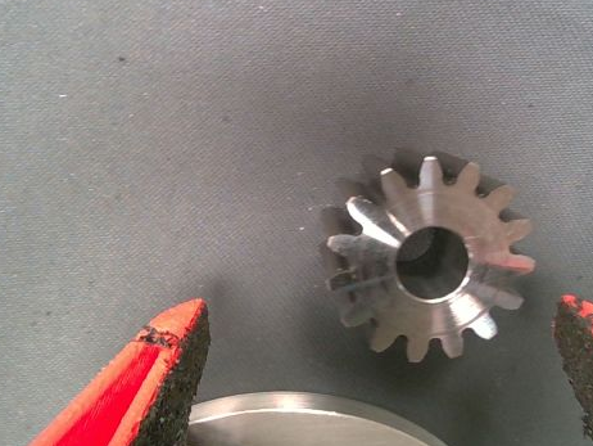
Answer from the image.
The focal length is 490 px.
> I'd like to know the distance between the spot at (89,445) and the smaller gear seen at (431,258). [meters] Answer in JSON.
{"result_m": 0.070}
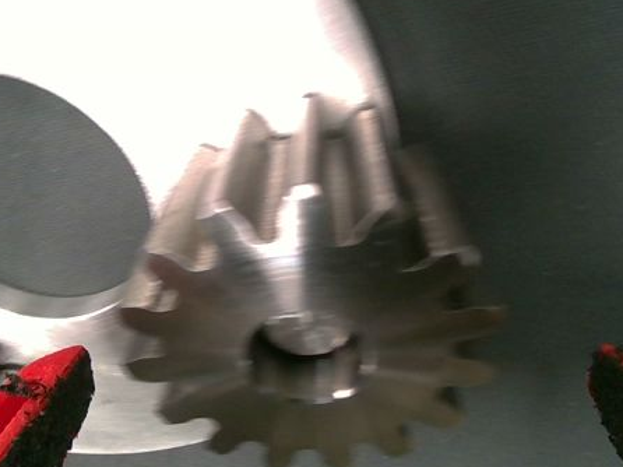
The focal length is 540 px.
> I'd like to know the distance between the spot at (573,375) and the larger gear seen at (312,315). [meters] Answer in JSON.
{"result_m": 0.077}
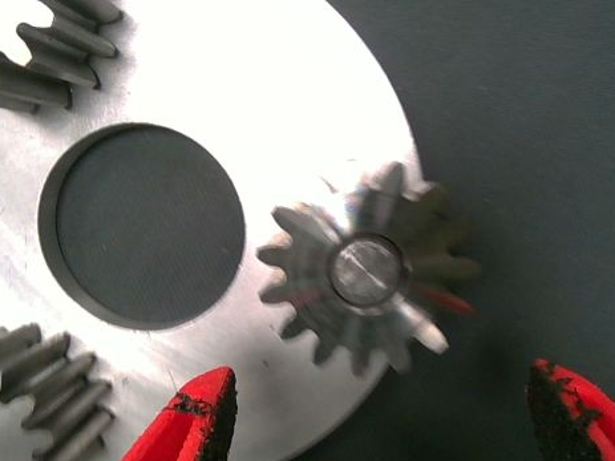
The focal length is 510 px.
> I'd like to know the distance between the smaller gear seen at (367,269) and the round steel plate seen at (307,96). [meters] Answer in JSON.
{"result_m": 0.045}
